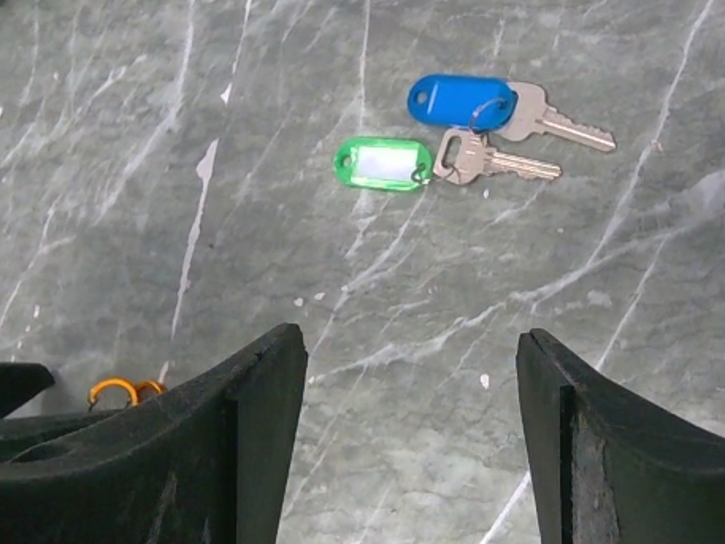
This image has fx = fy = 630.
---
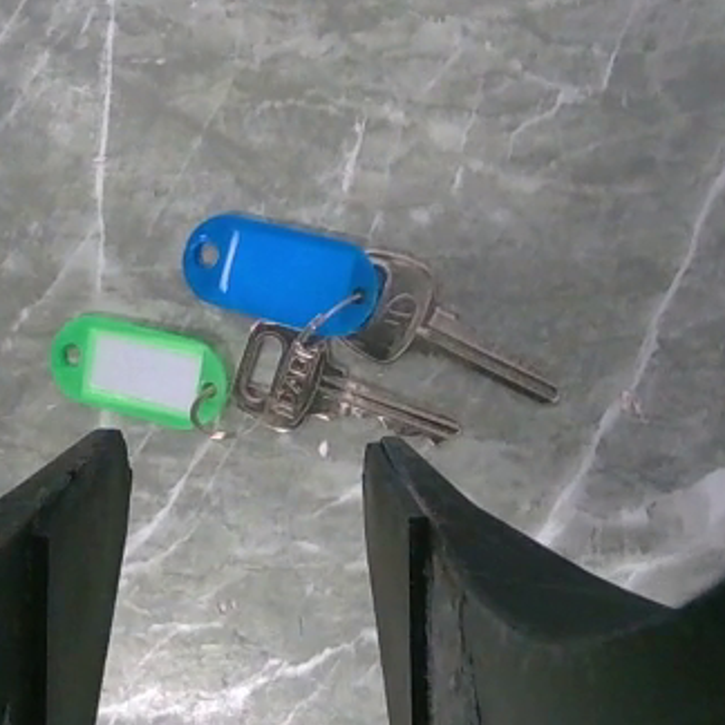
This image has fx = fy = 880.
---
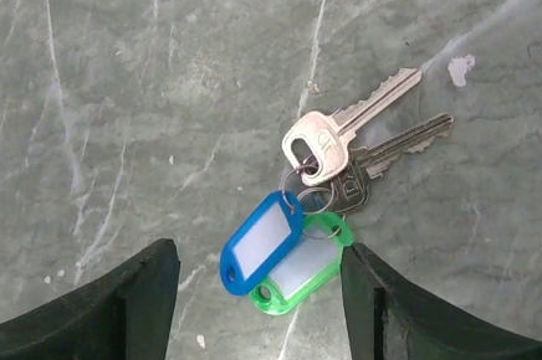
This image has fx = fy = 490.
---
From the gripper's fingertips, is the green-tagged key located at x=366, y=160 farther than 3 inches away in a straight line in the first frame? Yes.
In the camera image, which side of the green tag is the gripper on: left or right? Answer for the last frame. Left.
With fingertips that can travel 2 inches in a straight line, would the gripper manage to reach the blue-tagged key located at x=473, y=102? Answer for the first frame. No.
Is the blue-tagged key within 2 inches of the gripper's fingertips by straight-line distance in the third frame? Yes.
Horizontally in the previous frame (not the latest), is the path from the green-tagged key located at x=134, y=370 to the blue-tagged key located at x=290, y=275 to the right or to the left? Right.
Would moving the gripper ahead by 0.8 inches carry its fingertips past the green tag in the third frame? Yes.
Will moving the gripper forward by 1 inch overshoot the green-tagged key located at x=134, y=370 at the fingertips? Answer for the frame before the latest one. No.
